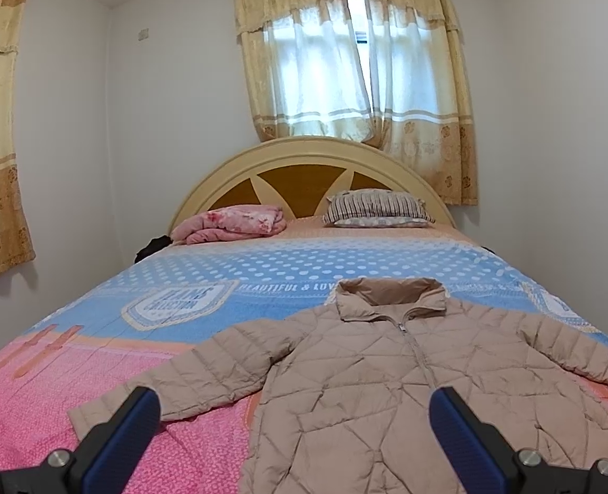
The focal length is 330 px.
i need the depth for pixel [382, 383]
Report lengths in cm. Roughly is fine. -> That's 42 cm.
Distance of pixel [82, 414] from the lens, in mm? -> The camera is 366 mm from pixel [82, 414].
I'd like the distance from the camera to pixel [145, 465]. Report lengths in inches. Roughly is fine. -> It's about 12 in away.
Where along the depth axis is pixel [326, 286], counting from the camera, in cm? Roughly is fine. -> About 92 cm.
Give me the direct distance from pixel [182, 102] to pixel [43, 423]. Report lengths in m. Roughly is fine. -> Looks like 2.27 m.
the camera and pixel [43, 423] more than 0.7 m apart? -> No
